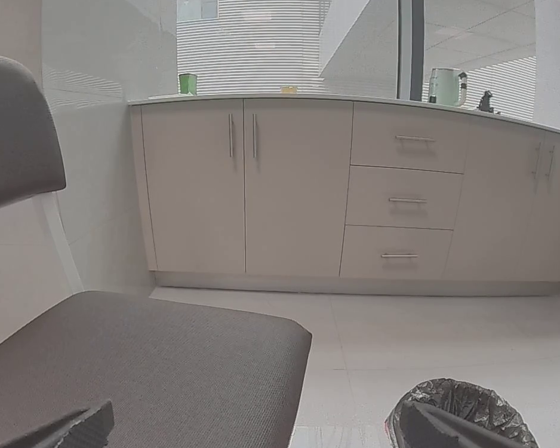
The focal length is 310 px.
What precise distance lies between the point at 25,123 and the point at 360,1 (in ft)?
5.40

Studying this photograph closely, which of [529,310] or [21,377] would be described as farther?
[529,310]

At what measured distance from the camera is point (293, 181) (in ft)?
3.65

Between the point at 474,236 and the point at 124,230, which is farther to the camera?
the point at 474,236

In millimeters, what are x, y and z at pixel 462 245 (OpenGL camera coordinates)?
(751, -76, -1175)

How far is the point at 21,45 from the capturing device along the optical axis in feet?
1.64

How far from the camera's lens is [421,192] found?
1114 millimetres

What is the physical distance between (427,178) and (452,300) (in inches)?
22.97

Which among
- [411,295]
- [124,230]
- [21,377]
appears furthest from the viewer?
[411,295]

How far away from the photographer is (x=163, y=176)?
1106mm

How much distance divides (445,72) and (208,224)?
127.7cm

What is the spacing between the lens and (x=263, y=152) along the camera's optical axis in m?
1.08

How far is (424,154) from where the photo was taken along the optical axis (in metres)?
1.07

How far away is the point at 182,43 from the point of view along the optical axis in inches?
57.84

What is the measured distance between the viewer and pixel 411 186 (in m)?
1.11

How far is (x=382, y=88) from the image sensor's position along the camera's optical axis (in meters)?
1.52

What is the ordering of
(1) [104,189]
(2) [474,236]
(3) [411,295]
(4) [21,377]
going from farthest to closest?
(3) [411,295] > (2) [474,236] > (1) [104,189] > (4) [21,377]

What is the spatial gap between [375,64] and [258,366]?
1.61m

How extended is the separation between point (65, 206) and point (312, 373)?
84.6 centimetres

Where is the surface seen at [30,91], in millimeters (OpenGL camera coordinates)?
(-338, 194, -333)

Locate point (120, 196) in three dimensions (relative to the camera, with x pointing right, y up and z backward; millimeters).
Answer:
(-544, 102, -984)

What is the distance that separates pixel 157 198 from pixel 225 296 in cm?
49.5

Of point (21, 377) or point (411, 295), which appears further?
point (411, 295)
